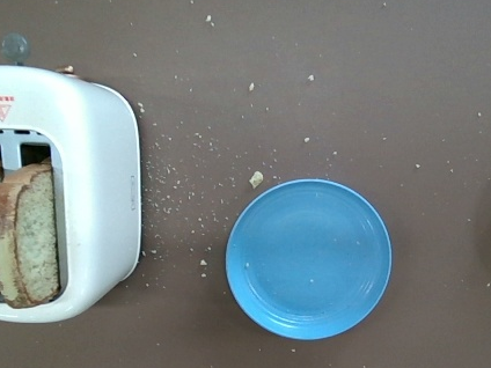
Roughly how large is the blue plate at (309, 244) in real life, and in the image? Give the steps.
Actual span ≈ 19.8 cm
Edges: (226, 259), (390, 259)
Span in pixels = 390 − 226 = 164 px
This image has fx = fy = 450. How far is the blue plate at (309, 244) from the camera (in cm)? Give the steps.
Depth = focal length × actual span ÷ span in pixels = 450 × 19.8 ÷ 164 = 54.3 cm
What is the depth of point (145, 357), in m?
0.586
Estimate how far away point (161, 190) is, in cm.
53.8
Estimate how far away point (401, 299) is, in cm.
57.6
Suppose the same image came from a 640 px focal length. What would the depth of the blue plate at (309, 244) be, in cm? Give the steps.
Depth = focal length × actual span ÷ span in pixels = 640 × 19.8 ÷ 164 = 77.3 cm
